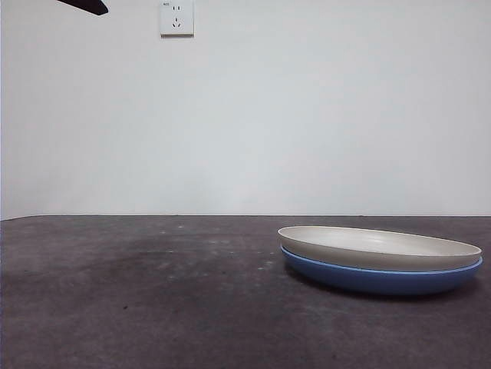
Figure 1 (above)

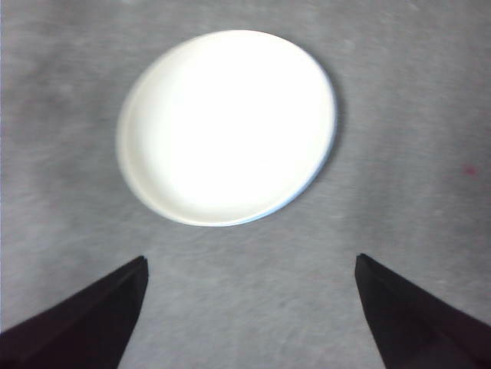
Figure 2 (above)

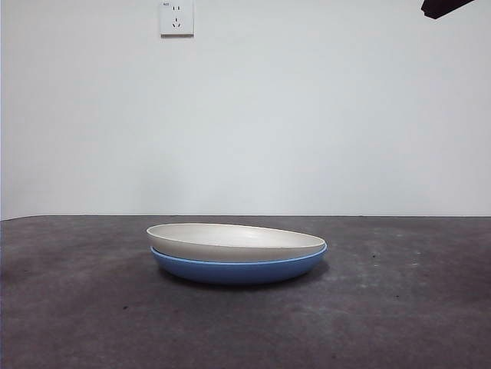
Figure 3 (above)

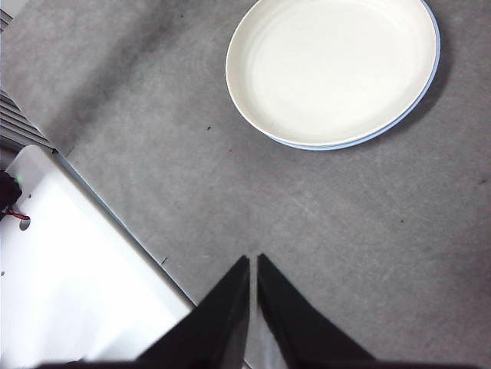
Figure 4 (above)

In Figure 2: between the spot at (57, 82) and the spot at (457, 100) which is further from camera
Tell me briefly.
Probably the spot at (57, 82).
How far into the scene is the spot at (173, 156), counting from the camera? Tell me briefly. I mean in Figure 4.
Estimated at 41.0 cm.
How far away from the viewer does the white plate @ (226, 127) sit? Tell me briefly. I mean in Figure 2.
Looks like 35.8 cm.
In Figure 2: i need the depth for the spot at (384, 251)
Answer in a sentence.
It's about 29.1 cm away.
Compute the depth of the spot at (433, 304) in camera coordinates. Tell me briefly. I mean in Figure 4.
27.9 cm, roughly.
